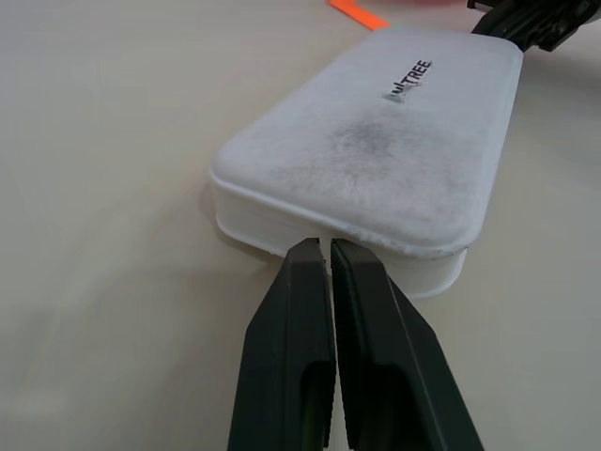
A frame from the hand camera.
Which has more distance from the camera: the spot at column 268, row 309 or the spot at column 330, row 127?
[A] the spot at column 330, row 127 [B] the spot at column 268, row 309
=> A
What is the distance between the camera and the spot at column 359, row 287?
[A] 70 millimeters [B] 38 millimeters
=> A
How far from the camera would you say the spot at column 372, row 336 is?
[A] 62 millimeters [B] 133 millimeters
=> A
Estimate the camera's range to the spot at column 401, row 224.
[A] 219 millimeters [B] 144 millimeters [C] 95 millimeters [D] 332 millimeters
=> C
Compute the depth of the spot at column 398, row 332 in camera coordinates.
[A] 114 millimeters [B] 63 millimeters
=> B
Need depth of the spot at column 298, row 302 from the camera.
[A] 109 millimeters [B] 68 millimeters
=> B
